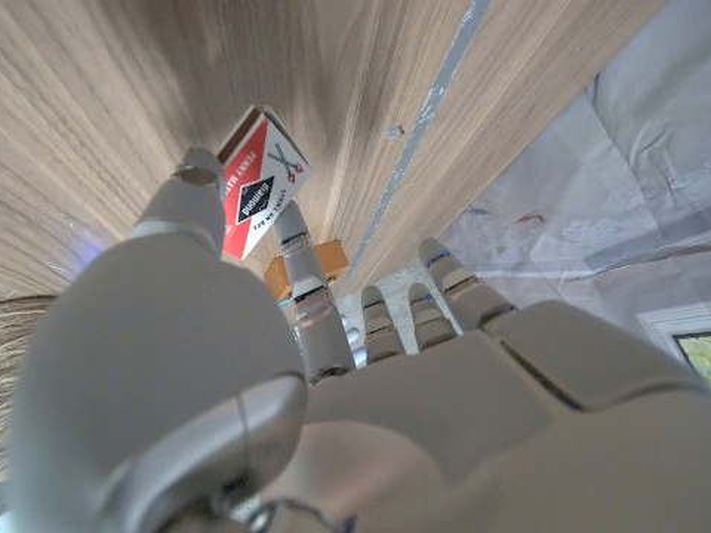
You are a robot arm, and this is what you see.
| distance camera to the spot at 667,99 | 35.2 cm. |
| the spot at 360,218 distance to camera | 42.1 cm. |
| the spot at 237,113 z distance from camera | 18.1 cm. |
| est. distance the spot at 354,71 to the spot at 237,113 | 7.3 cm. |
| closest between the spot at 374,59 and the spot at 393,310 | The spot at 374,59. |
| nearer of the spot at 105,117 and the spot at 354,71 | The spot at 105,117. |
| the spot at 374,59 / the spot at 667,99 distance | 34.0 cm. |
